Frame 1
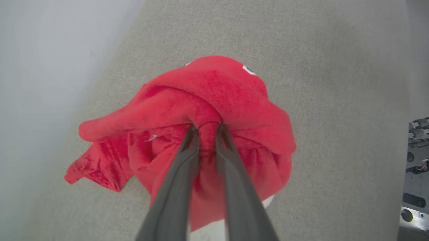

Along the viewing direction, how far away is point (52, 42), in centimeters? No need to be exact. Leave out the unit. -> 34
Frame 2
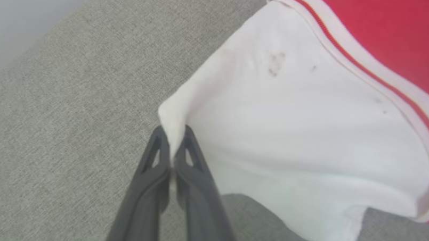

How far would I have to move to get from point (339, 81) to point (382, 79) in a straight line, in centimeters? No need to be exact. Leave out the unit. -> 2
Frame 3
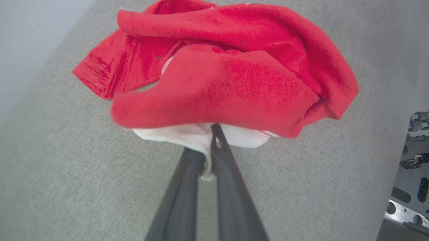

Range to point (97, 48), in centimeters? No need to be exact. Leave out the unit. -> 19
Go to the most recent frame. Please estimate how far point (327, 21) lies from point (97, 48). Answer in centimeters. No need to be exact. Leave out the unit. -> 30
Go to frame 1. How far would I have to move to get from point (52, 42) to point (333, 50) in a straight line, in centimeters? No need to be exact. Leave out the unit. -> 55
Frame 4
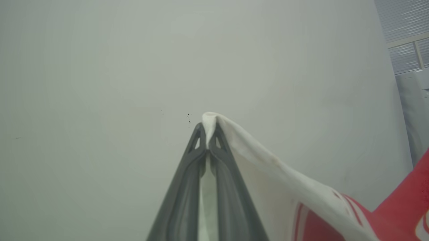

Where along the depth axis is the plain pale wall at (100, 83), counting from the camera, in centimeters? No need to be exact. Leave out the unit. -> 53
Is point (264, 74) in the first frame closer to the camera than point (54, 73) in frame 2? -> No.
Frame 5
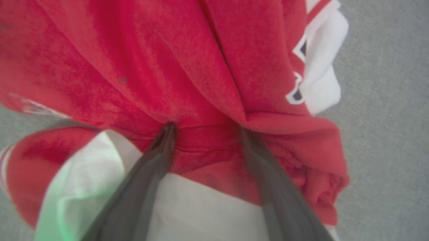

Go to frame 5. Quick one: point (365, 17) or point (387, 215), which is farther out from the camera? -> point (387, 215)
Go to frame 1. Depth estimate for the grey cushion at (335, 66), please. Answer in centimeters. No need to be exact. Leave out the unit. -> 25
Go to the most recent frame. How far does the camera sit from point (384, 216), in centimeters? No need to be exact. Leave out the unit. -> 10
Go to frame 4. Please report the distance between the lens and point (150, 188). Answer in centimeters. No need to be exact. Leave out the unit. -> 52
